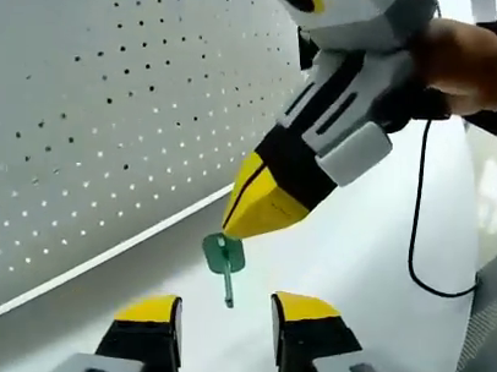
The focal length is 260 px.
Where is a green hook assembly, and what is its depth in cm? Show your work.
Location: (224, 258)
Opposite edges: (214, 272), (245, 264)
Size in the image = sqrt((245 - 214)^2 + (272 - 264)^2) = 32 px
Physical size ≈ 2.0 cm
Depth = focal length * physical size / size in the image = 260 * 2.0 / 32 = 16.2 cm
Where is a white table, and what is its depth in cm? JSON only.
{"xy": [370, 273], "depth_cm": 22.0}
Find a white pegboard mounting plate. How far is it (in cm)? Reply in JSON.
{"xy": [38, 140], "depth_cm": 20.4}
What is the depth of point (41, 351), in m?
0.163
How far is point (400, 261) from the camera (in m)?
0.221
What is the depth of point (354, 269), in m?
0.229
